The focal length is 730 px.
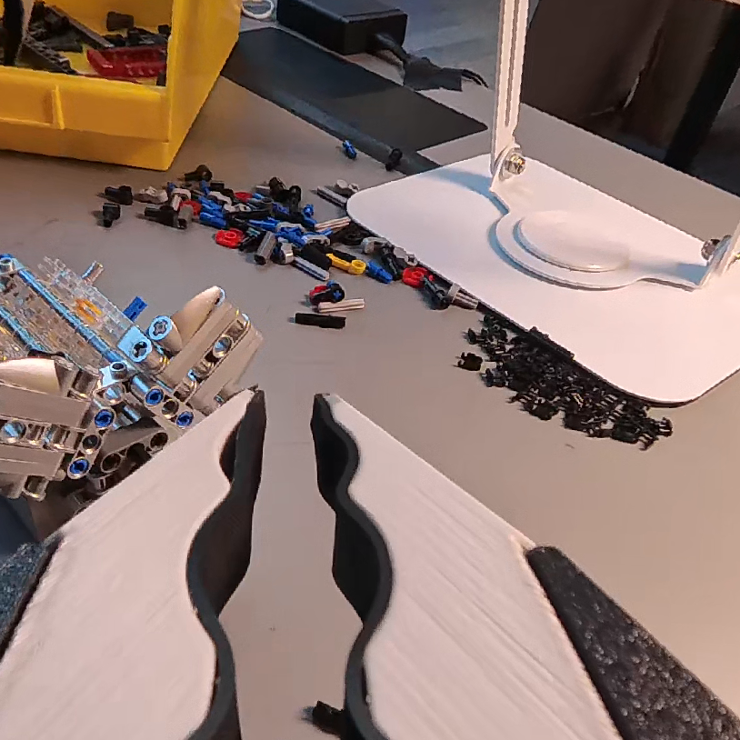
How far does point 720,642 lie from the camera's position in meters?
0.245

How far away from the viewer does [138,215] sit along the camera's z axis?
0.416 meters

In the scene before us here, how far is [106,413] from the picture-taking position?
19.7cm

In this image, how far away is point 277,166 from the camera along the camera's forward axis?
48.9 cm

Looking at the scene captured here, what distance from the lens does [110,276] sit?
0.364 meters

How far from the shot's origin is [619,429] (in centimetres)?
32.3

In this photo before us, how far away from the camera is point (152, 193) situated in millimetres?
425

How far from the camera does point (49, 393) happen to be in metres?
0.179

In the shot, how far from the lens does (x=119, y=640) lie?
0.249 feet
